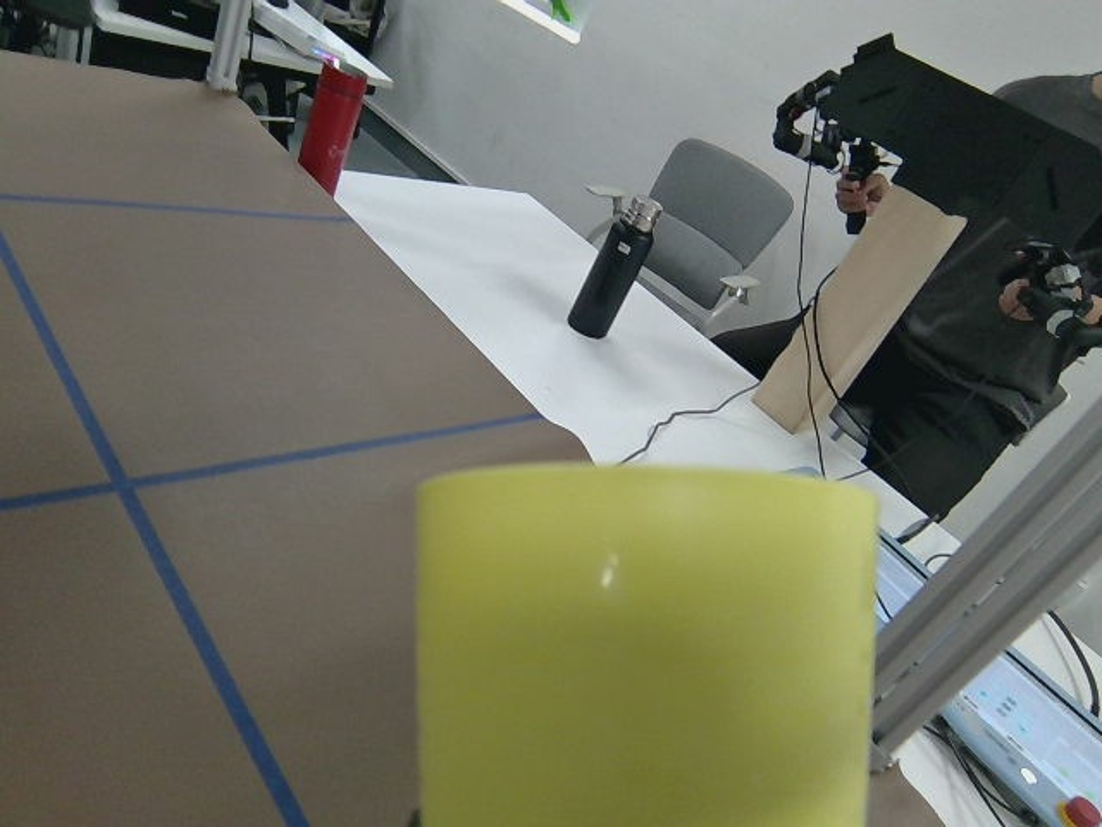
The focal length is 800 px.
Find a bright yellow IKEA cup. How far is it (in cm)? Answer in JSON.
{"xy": [644, 638], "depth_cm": 11.0}
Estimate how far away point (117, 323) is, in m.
0.663
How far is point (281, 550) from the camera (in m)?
0.538
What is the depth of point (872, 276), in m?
1.183
